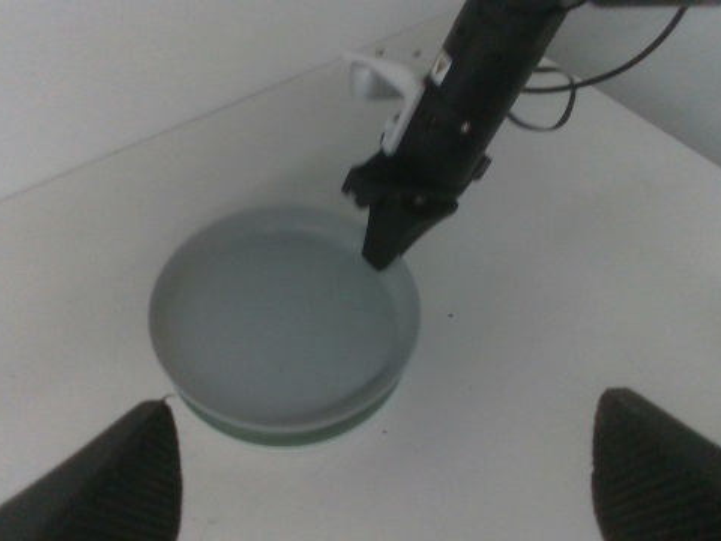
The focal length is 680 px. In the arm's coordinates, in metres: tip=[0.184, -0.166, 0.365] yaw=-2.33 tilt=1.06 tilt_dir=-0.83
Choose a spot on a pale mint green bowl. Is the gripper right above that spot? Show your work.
Pale mint green bowl: at (289, 433)
Where the gripper would land: below the image
Error right in the image ≈ -0.018 m
Error up in the image ≈ 0.164 m
Image right, in the arm's axes = (cos(yaw), sin(yaw)) = (cos(-2.33), sin(-2.33)) = (-0.688, -0.725)
Image up, in the arm's axes = (-sin(yaw), cos(yaw)) = (0.725, -0.688)
Move = error right × image right + error up × image up = -0.018 × (-0.688, -0.725) + 0.164 × (0.725, -0.688) = (0.131, -0.100) m
New position = tip + move = (0.184, -0.166) + (0.131, -0.100) = (0.315, -0.266) m
Distance to move = √(0.131² + (-0.100)²) = 0.165 m
Lined up (within 0.02 m)? 0.165 ≥ 0.02, so no
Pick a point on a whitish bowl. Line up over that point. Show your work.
Whitish bowl: at (275, 325)
Where the gripper would land: below the image
Error right in the image ≈ -0.033 m
Error up in the image ≈ 0.243 m
Image right, in the arm's axes = (cos(yaw), sin(yaw)) = (cos(-2.33), sin(-2.33)) = (-0.688, -0.725)
Image up, in the arm's axes = (-sin(yaw), cos(yaw)) = (0.725, -0.688)
Move = error right × image right + error up × image up = -0.033 × (-0.688, -0.725) + 0.243 × (0.725, -0.688) = (0.199, -0.143) m
New position = tip + move = (0.184, -0.166) + (0.199, -0.143) = (0.383, -0.309) m
Distance to move = √(0.199² + (-0.143)²) = 0.245 m
Already lined up (within 0.02 m)? 0.245 ≥ 0.02, so no
